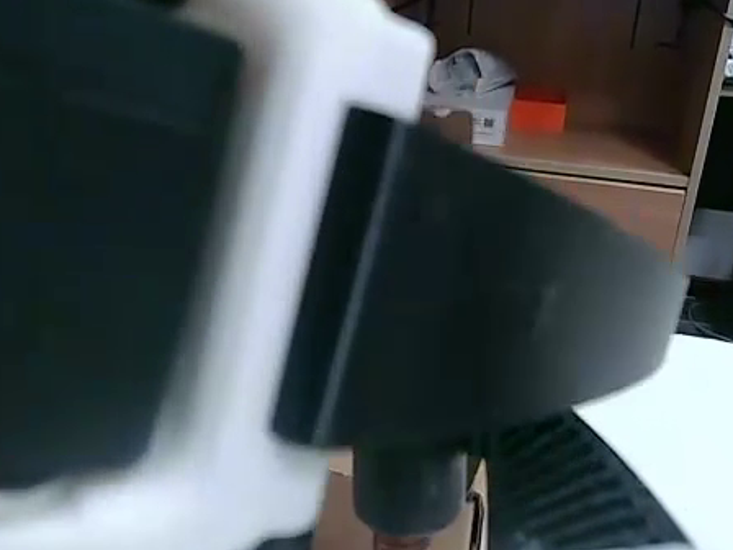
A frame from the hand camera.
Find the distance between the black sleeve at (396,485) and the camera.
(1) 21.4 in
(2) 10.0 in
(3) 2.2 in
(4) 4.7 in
4
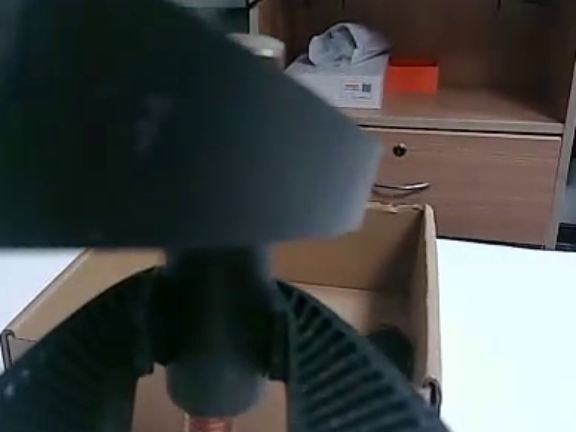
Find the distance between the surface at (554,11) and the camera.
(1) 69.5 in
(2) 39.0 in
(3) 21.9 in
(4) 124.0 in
2
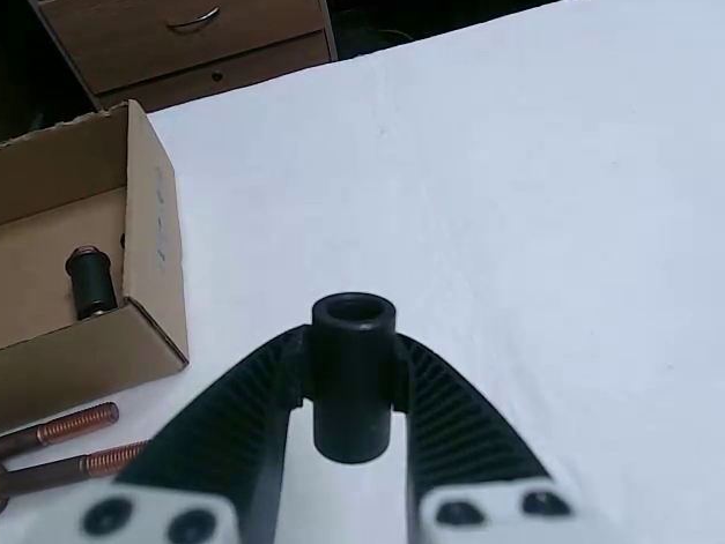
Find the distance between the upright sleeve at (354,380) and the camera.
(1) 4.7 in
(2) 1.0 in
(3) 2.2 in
1
